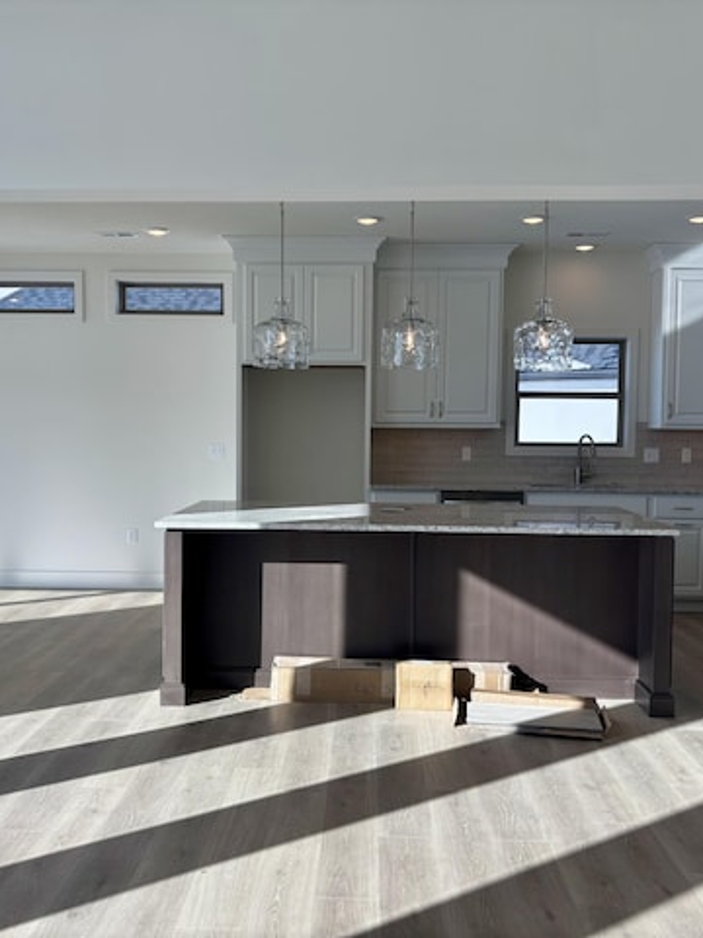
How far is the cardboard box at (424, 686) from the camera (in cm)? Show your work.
Edge pixels: (394, 686), (453, 686)
Physical size ≈ 28.3 cm
Size in pixels = 453 - 394 = 59 px
Focal length ≈ 920 px
Depth = focal length * physical size / size in pixels = 920 * 28.3 / 59 = 441.3 cm
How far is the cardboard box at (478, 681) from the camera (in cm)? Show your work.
Edge pixels: (453, 680), (512, 675)
Physical size ≈ 29.1 cm
Size in pixels = sqrt((512 - 453)^2 + (680 - 675)^2) = 59 px
Depth = focal length * physical size / size in pixels = 920 * 29.1 / 59 = 453.8 cm
